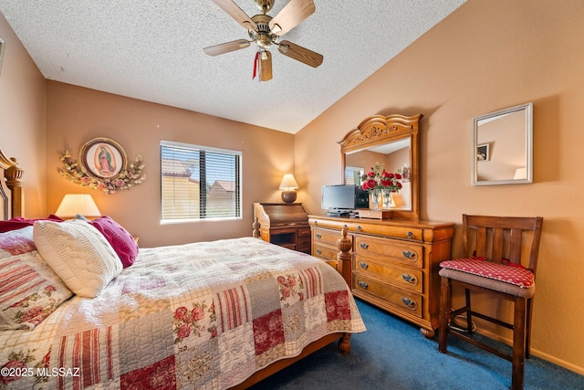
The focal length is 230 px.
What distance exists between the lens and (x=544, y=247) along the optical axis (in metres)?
1.69

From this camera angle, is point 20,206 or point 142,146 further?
point 142,146

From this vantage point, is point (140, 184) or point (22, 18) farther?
point (140, 184)

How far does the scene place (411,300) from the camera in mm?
2037

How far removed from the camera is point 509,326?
5.09ft

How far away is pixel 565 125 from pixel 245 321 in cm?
251

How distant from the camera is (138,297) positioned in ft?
3.60

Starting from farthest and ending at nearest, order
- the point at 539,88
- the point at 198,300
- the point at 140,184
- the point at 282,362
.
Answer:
the point at 140,184 → the point at 539,88 → the point at 282,362 → the point at 198,300

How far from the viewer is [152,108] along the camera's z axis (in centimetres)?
298

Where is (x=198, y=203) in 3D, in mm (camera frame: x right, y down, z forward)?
(-1408, 124, 3396)

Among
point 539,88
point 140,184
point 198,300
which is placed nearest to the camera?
point 198,300

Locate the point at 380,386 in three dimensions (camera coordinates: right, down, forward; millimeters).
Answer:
(563, 1213, 1429)

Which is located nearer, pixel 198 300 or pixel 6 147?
pixel 198 300

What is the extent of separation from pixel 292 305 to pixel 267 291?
8.0 inches

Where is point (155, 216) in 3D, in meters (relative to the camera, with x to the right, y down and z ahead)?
(-1.81, 0.28, 2.99)

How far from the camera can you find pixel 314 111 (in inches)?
142

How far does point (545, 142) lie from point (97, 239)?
3.10m

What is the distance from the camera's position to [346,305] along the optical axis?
164 centimetres

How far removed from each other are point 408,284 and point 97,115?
3.81 m

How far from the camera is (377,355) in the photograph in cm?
171

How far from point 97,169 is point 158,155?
0.66 meters

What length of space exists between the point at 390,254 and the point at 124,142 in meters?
3.32

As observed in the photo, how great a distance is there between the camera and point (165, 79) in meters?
2.59
